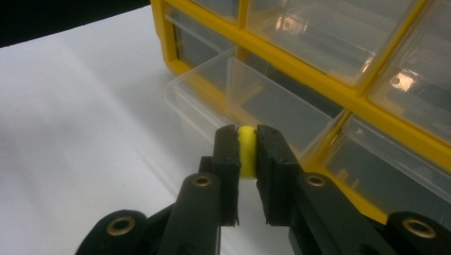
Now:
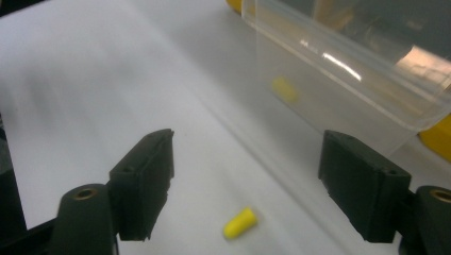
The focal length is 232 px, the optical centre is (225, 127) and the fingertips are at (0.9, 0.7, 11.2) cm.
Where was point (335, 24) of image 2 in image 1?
[248, 94]
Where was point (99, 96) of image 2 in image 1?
[40, 152]
